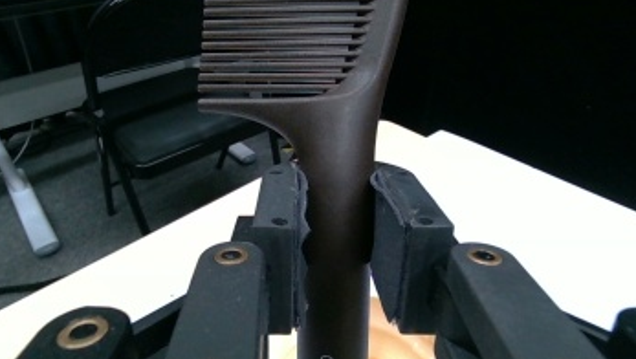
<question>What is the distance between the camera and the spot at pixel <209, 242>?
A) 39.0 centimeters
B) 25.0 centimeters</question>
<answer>A</answer>
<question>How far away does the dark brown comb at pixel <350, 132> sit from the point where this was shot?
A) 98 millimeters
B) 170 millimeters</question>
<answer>A</answer>
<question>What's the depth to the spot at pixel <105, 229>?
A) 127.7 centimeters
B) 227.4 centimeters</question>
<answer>A</answer>
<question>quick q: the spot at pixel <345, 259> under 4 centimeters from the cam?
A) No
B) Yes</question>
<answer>A</answer>
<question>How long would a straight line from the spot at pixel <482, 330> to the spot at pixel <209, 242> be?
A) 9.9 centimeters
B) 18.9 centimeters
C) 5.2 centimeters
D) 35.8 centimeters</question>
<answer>D</answer>
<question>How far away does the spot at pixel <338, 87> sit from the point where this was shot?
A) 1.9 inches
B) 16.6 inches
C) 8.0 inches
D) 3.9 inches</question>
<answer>D</answer>
